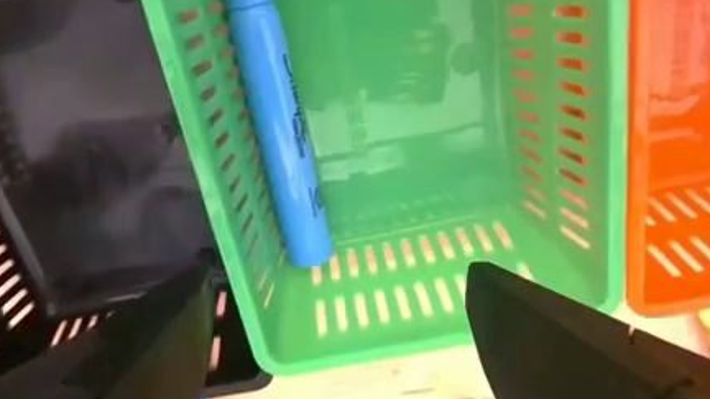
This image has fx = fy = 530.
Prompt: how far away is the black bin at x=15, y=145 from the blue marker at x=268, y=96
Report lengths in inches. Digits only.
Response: 3.9

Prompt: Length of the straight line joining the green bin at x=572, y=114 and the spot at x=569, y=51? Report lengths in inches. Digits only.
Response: 0.7

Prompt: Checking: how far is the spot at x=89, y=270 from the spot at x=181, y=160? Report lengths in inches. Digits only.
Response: 2.5

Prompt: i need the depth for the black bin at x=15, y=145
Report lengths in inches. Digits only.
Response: 7.3

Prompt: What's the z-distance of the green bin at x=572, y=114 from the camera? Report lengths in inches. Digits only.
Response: 6.3

